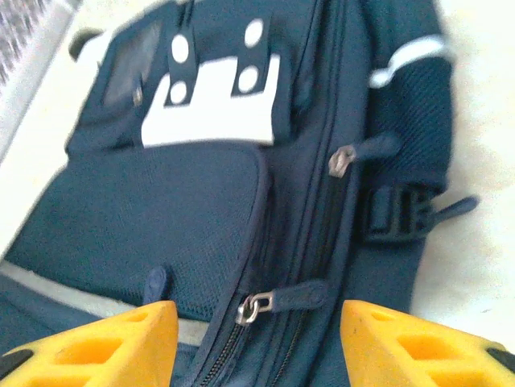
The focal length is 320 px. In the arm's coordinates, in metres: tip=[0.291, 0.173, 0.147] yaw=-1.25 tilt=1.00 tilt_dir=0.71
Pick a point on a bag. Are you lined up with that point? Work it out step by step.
Bag: pixel (220, 199)
Spot straight below the gripper: (336, 327)
Offset right in the image ≈ -0.042 m
Offset up in the image ≈ 0.060 m
Image right, in the arm's axes = (cos(yaw), sin(yaw)) = (cos(-1.25), sin(-1.25)) = (0.315, -0.949)
Image up, in the arm's axes = (-sin(yaw), cos(yaw)) = (0.949, 0.315)
Move = offset right × image right + offset up × image up = -0.042 × (0.315, -0.949) + 0.060 × (0.949, 0.315) = (0.044, 0.059) m
Target = tip + move = (0.291, 0.173) + (0.044, 0.059) = (0.335, 0.232) m
Distance to move = √(0.044² + 0.059²) = 0.074 m
Lined up (within 0.02 m)? 0.074 ≥ 0.02, so no
